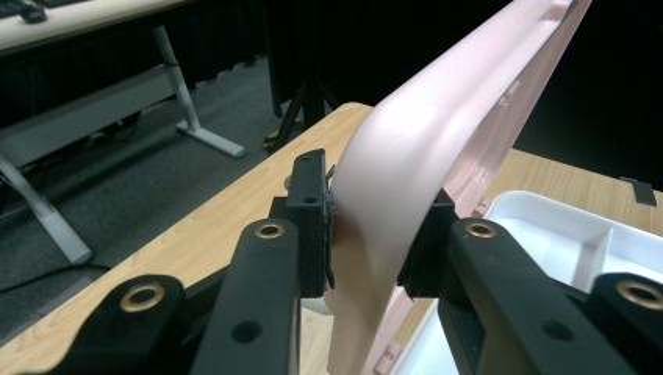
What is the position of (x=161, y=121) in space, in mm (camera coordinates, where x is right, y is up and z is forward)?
(-1004, 395, 1998)

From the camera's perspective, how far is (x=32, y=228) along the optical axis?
1.389 m

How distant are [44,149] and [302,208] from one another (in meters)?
1.704

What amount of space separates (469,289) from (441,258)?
0.018m

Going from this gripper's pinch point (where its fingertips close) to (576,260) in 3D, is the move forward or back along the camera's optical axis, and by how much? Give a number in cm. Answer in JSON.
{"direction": "forward", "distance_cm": 14.6}

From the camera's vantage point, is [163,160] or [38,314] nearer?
[38,314]

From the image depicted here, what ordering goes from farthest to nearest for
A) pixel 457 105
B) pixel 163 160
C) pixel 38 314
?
pixel 163 160, pixel 38 314, pixel 457 105

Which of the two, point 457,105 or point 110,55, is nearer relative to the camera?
point 457,105

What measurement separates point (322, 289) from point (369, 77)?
54.11 inches

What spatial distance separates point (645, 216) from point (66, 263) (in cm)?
162.4

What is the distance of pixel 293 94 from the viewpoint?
1.551 metres

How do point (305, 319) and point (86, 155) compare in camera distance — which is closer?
point (305, 319)

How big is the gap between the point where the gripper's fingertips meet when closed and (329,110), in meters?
1.621

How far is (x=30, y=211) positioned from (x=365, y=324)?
190.4 cm

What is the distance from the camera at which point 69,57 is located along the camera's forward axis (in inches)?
64.35

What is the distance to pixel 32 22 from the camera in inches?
36.03

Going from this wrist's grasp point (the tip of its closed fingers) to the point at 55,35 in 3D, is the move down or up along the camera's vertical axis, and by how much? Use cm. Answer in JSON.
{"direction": "up", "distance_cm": 36.7}

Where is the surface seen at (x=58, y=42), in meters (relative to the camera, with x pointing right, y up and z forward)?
(-0.664, 0.352, 0.819)

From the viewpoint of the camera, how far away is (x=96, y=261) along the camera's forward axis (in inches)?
49.34

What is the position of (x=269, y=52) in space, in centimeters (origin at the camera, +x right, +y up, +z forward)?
(-24.8, 54.2, 135.4)

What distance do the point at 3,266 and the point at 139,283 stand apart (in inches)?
66.90

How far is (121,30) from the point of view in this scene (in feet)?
3.025

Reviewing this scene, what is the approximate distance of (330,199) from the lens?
9.4 centimetres

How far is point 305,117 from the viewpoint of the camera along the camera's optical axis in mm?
1681

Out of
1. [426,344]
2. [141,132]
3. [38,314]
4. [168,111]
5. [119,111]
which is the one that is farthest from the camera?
[168,111]

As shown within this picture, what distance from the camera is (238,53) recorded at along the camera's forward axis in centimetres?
244.0

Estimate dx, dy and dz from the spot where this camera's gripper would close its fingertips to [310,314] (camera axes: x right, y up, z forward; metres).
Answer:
(-0.026, -0.135, 0.238)
